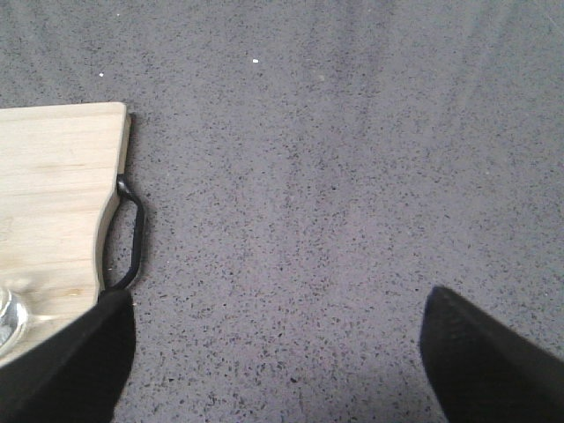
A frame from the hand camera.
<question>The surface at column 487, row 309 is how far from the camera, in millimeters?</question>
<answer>288 millimeters, roughly.</answer>
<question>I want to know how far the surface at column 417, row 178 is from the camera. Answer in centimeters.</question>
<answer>About 35.7 centimeters.</answer>
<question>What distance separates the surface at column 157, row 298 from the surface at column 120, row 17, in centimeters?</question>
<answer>I'd say 35.8 centimeters.</answer>
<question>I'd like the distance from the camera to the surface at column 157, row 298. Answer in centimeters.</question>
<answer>About 28.8 centimeters.</answer>
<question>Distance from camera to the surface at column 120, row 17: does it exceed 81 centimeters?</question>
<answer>No.</answer>
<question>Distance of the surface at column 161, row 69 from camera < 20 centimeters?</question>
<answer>No.</answer>
